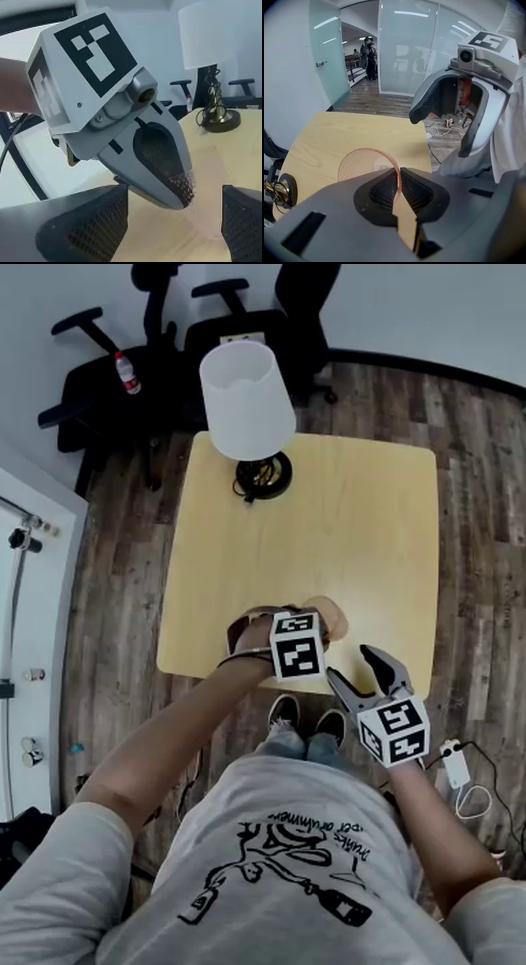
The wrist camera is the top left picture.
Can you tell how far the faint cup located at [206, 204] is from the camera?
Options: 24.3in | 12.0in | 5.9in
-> 5.9in
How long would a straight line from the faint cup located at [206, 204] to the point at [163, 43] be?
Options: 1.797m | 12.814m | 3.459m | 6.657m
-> 1.797m
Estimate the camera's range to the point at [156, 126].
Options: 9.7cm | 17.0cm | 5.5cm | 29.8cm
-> 17.0cm
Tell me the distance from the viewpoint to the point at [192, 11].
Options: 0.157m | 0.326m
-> 0.326m
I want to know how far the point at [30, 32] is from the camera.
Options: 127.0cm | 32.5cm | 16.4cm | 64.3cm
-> 127.0cm
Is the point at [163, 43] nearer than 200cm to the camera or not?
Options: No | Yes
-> Yes
